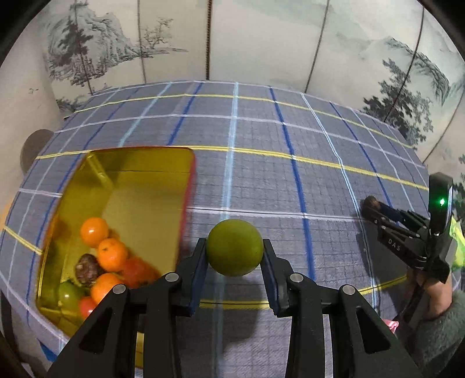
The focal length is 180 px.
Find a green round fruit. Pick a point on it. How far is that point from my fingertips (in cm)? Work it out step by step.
Where the fingertips would meet: pixel (232, 243), depth ≈ 13.1 cm
Green round fruit: pixel (234, 243), depth ≈ 9.6 cm
Forward = object depth - fingertip depth = 9.6 - 13.1 = -3.5 cm
Right of the fingertips ≈ 0.1 cm
Down from the fingertips ≈ -0.9 cm
Total distance = sqrt(forward^2 + right^2 + down^2) = sqrt((-3.5)^2 + 0.1^2 + (-0.9)^2) = 3.6 cm
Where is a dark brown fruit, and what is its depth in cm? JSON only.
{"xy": [87, 269], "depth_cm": 13.2}
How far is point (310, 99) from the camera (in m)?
0.456
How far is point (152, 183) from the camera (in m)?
0.229
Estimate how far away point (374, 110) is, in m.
0.644
